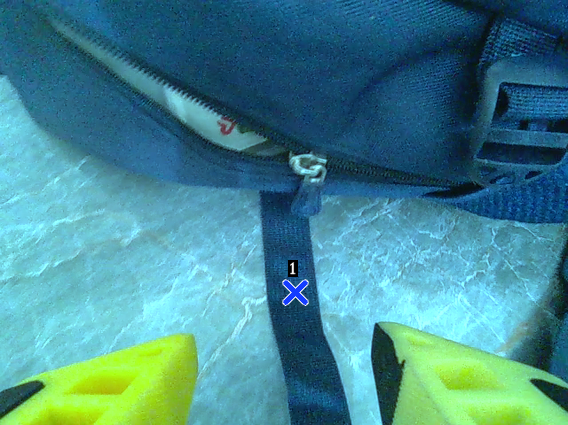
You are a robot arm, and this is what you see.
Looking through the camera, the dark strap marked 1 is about 6 inches away.
